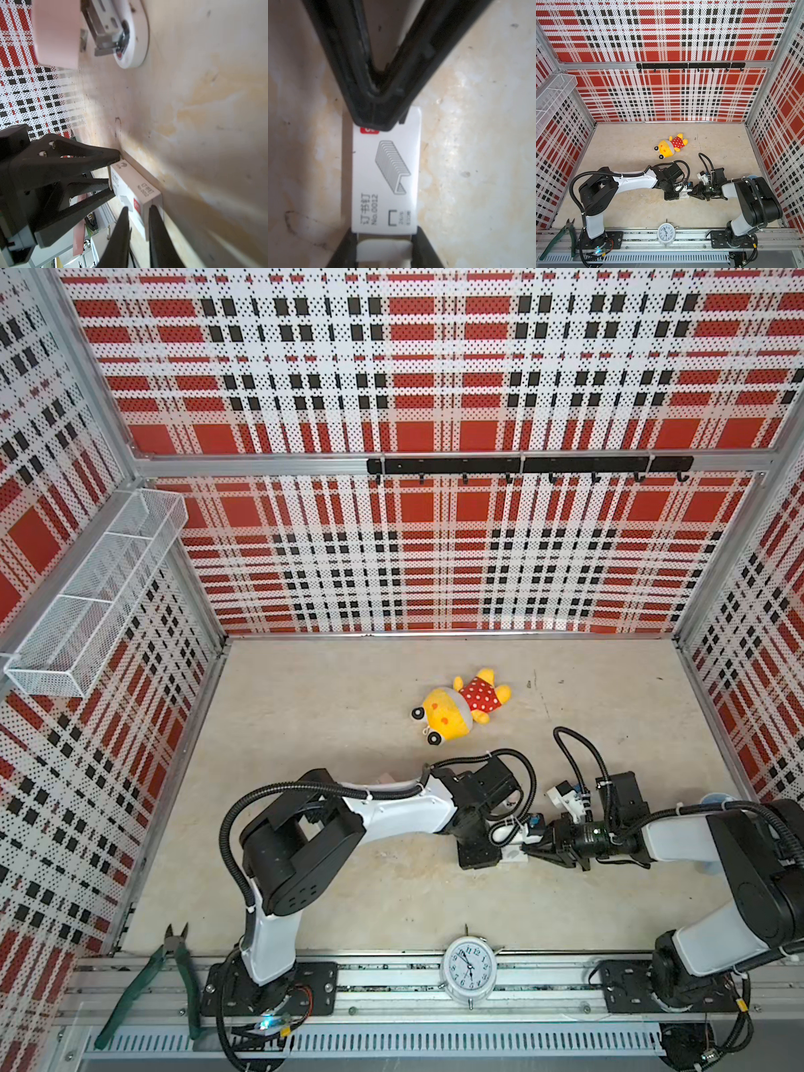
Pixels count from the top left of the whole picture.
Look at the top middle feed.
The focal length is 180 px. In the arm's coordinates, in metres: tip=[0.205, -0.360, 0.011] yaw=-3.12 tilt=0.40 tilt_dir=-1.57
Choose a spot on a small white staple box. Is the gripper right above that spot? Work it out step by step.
Small white staple box: at (384, 176)
Where the gripper would land: (382, 239)
Gap right in the image: about 0.002 m
Gap up in the image: about 0.035 m
Image right, in the arm's axes = (cos(yaw), sin(yaw)) = (cos(-3.12), sin(-3.12)) = (-1.000, -0.022)
Image up, in the arm's axes = (-sin(yaw), cos(yaw)) = (0.022, -1.000)
Move = gap right * image right + gap up * image up = 0.002 * (-1.000, -0.022) + 0.035 * (0.022, -1.000) = (-0.001, -0.035) m
New position = tip + move = (0.205, -0.360) + (-0.001, -0.035) = (0.204, -0.395) m
Length of the move = sqrt((-0.001)^2 + (-0.035)^2) = 0.035 m
Lined up (within 0.02 m)? 0.035 >= 0.02, so no
